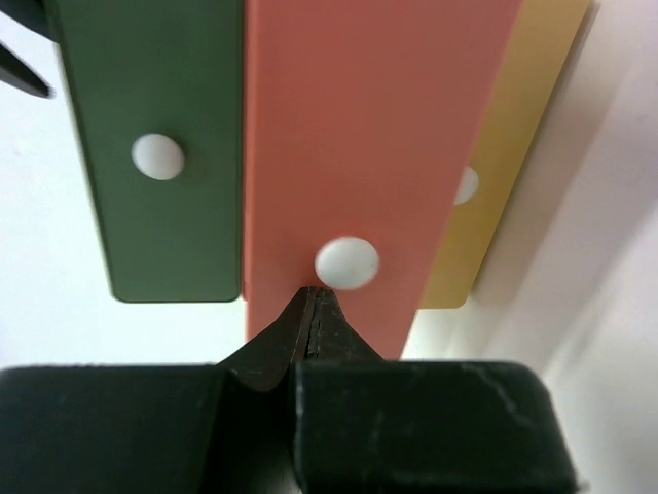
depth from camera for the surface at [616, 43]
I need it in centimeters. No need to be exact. ~16 centimeters
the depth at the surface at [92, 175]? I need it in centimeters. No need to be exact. ~19 centimeters
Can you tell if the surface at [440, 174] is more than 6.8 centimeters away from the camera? Yes
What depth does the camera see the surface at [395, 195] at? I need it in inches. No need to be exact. ~5 inches
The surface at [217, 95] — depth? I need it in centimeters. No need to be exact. ~18 centimeters
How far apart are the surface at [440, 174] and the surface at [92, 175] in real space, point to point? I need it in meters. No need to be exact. ~0.16 meters
